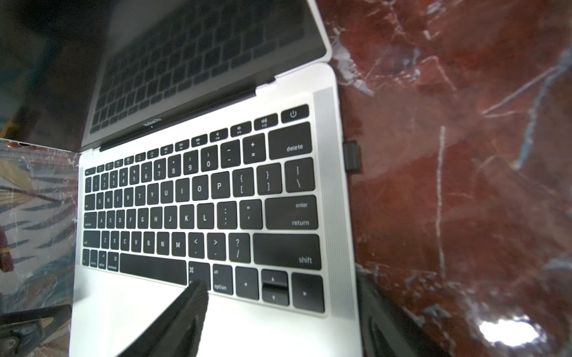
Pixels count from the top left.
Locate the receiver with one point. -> (351, 156)
